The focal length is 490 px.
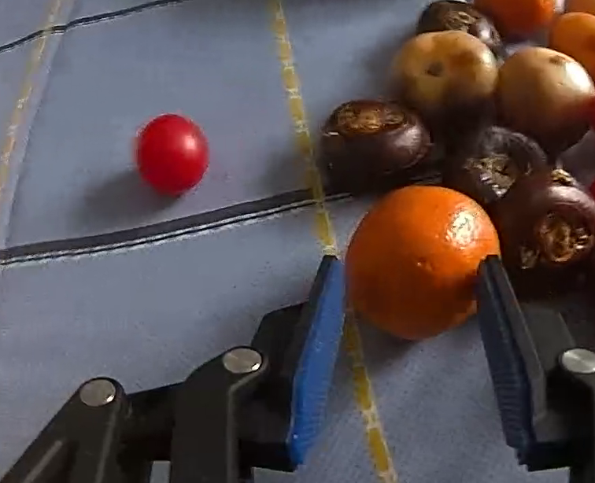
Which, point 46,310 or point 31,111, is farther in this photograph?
point 31,111

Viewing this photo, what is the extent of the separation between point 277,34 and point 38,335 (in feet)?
0.61

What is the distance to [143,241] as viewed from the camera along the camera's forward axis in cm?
18.7

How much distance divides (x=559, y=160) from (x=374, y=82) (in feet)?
0.30

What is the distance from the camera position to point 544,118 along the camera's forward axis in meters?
0.16

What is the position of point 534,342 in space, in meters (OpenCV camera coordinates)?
(0.042, 0.020, 0.080)

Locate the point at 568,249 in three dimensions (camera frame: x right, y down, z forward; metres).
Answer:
(0.085, 0.005, 0.137)

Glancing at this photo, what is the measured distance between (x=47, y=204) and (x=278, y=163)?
11.0cm

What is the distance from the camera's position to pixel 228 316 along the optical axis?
0.545 ft

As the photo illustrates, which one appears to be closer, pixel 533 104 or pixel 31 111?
pixel 533 104

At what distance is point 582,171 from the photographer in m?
0.17

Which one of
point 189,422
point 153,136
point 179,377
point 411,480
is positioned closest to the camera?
point 189,422

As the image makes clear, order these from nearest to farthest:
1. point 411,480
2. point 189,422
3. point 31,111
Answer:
point 189,422
point 411,480
point 31,111

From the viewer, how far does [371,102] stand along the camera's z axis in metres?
0.18

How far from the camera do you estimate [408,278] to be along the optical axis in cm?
12.3

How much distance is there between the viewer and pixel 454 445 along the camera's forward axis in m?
0.13

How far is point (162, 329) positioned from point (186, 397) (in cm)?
9.6

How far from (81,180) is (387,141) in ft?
0.45

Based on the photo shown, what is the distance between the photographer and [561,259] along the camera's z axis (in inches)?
5.41

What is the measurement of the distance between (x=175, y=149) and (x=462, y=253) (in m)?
0.11

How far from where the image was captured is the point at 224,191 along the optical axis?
0.19 metres

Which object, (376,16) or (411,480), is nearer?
(411,480)

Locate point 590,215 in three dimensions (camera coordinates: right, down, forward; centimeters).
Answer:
(9.4, -0.6, 13.6)
